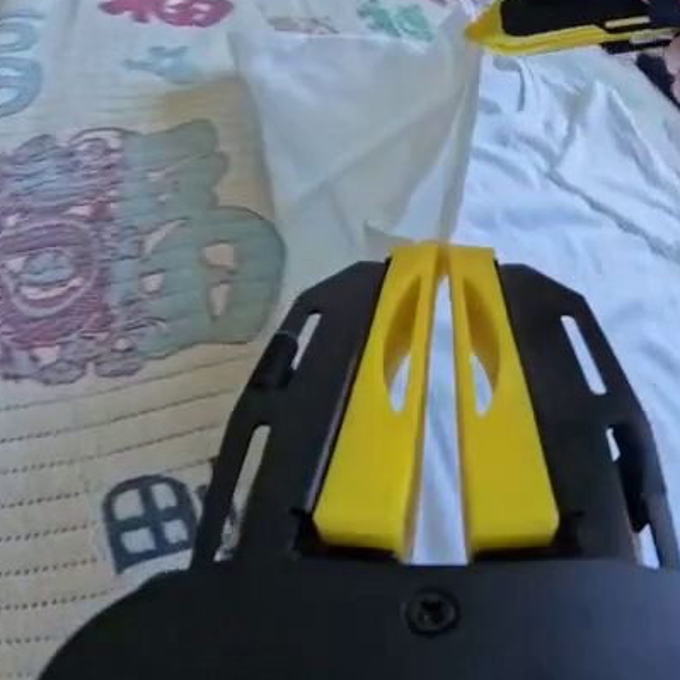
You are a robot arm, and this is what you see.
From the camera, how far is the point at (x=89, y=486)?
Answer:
Approx. 195mm
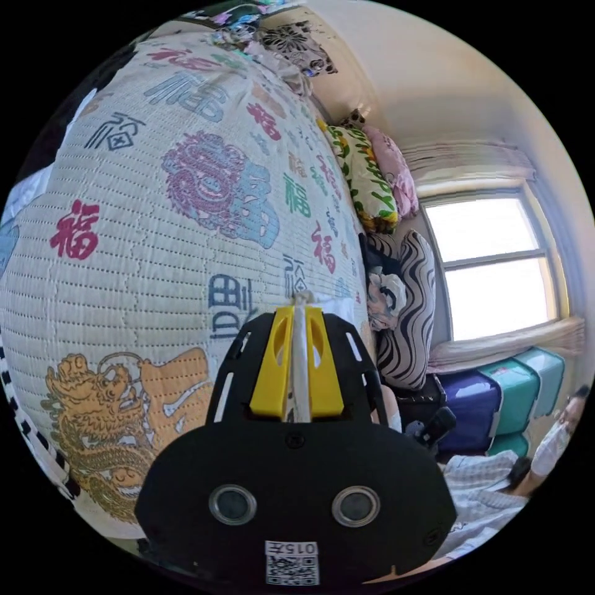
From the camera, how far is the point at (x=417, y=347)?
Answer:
Approx. 750mm
